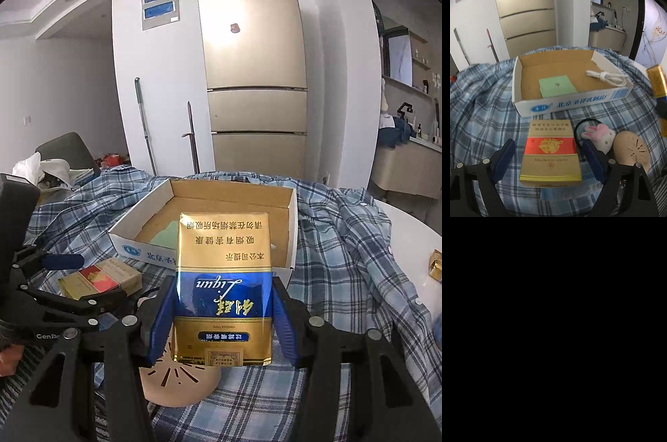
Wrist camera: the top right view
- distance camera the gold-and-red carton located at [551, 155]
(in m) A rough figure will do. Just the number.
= 0.09
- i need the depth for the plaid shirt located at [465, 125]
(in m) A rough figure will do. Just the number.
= 0.15
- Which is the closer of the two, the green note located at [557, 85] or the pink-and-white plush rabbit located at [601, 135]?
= pink-and-white plush rabbit
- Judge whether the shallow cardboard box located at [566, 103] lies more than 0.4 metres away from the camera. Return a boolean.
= false
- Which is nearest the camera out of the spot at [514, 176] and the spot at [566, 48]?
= spot at [514, 176]
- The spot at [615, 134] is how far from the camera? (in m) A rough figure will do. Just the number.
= 0.13
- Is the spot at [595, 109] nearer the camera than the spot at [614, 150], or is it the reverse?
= spot at [614, 150]
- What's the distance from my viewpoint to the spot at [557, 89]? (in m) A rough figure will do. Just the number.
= 0.20
